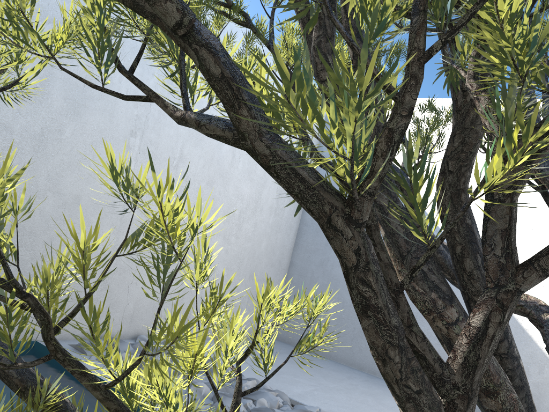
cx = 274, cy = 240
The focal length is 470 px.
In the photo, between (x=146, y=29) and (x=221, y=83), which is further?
(x=146, y=29)

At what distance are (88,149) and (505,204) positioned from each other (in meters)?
3.19

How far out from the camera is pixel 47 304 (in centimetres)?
30

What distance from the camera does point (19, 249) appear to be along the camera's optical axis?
2826mm

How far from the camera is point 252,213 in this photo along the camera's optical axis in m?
4.56

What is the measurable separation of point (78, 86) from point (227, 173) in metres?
1.52

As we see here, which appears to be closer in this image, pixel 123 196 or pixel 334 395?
pixel 123 196

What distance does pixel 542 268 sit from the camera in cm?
22

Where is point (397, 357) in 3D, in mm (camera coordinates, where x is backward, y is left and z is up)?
(-220, -57, -54)

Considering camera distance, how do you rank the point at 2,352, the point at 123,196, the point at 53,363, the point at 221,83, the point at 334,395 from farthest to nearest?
1. the point at 334,395
2. the point at 53,363
3. the point at 123,196
4. the point at 2,352
5. the point at 221,83

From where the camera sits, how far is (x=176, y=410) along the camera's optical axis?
31 cm

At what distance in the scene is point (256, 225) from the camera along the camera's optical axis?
4646 mm

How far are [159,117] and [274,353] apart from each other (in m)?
2.33

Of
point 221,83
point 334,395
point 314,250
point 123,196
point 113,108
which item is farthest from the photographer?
point 314,250

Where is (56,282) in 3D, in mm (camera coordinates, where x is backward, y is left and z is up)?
(-301, 138, -27)

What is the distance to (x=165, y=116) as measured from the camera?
3519mm

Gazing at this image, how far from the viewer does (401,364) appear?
22cm

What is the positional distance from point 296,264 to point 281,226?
1.62ft

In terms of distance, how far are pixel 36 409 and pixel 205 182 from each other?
3.68m

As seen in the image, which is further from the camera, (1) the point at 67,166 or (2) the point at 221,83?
(1) the point at 67,166

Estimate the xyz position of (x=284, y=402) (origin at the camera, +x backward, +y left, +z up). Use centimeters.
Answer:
(-293, -6, -100)

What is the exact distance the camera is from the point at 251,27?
103cm

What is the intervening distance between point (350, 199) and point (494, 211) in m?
0.08
